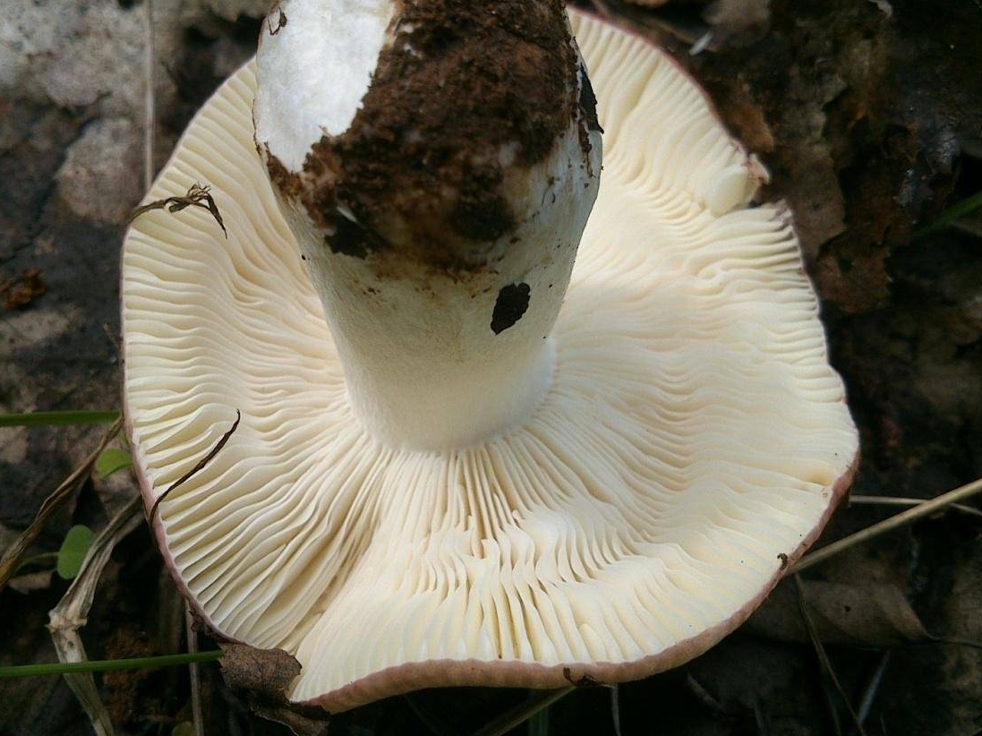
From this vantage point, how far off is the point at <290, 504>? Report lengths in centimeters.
11.3
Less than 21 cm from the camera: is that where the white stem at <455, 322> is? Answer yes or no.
Yes
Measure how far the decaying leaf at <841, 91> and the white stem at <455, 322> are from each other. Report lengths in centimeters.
8.3
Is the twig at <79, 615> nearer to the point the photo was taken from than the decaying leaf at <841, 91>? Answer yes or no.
Yes
